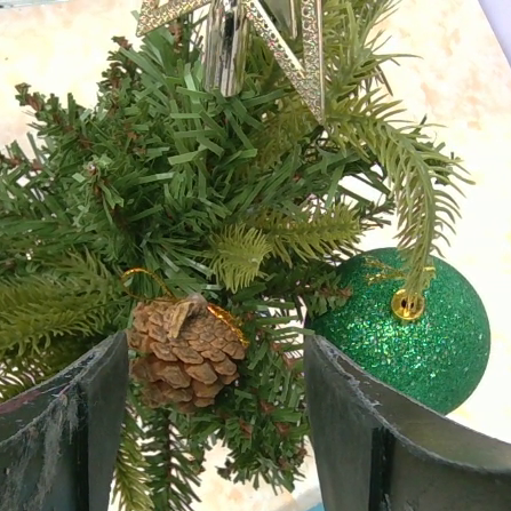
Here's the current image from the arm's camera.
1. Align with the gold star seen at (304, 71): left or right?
Right
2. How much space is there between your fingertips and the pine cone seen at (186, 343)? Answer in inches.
Approximately 0.4 inches
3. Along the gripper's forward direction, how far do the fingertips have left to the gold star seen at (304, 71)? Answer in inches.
Approximately 1.1 inches
